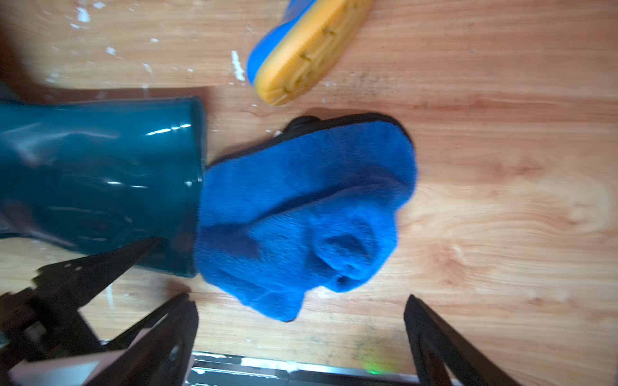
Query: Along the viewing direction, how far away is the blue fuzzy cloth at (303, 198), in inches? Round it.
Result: 7 in.
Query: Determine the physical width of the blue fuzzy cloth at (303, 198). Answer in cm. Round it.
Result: 14 cm.
